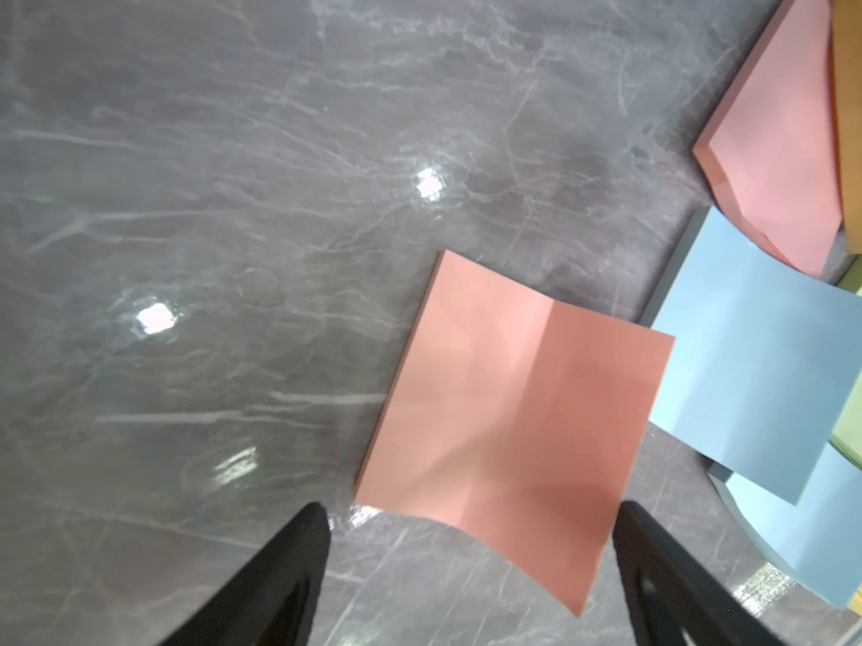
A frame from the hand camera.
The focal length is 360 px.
**Question:** Is the curled top page near column 775, row 334 positioned less than 67 mm from the arm's fingertips? Write 1 for yes and 0 for no.
**Answer:** 0

**Question:** So is the pink page near column 512, row 424 left of the fingers, or right of them?
**Answer:** The pink page near column 512, row 424? right.

**Question:** side-to-side offset of the loose-looking blue page near column 826, row 539 from fingertips
**Answer:** My estimate is 154 mm right.

**Question:** Relative to the claw's center line in the wrist camera, how far up or down is the pink page near column 512, row 424?
**Answer:** The pink page near column 512, row 424 is 5 mm up.

**Question:** Measured only along the gripper's pointing direction, how far away from the fingertips is the pink page near column 512, row 424?
**Answer:** Still 29 mm.

**Question:** If the end effector travels 20 mm straight along where it's pointed, does it stop short of the loose-looking blue page near column 826, row 539? Write 1 for yes and 0 for no.
**Answer:** 1

